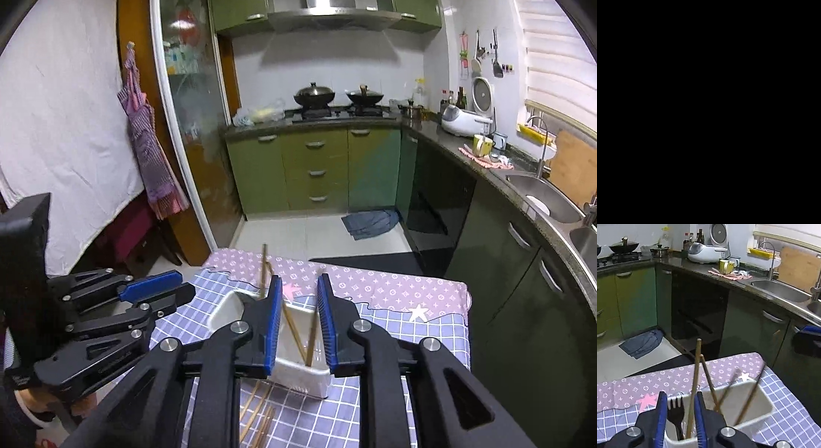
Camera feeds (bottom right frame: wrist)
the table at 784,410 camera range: 39.9 cm
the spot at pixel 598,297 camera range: 132.3 cm
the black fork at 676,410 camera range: 21.4 cm
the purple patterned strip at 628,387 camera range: 39.7 cm
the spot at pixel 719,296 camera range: 111.6 cm
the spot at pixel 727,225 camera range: 149.0 cm
